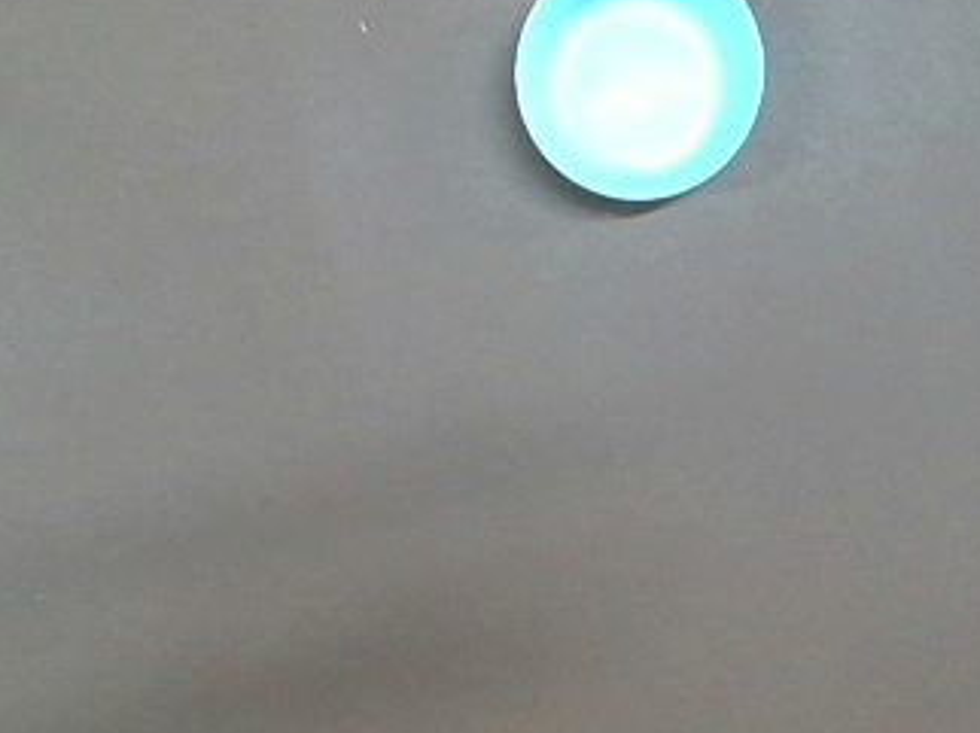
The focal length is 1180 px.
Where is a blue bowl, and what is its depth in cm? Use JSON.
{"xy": [637, 74], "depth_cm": 60.3}
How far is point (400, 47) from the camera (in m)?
0.603
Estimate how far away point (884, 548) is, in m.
0.639
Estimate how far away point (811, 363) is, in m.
0.625
